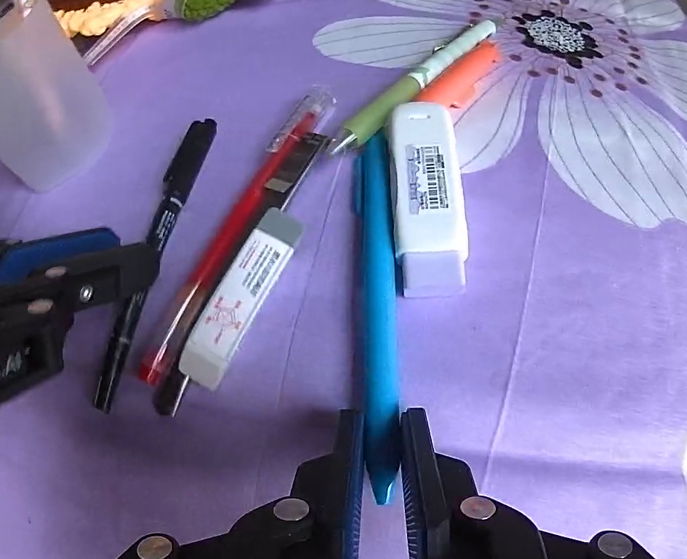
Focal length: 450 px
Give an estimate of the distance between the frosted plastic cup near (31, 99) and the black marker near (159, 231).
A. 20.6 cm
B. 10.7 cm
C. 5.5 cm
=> B
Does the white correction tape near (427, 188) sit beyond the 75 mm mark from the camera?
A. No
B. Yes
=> B
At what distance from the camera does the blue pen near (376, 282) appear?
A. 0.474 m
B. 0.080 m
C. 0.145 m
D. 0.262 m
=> C
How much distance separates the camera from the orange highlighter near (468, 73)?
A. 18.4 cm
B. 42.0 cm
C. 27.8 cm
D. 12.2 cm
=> A
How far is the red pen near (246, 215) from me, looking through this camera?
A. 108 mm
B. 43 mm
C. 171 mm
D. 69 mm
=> C
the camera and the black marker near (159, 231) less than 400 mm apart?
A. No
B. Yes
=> B
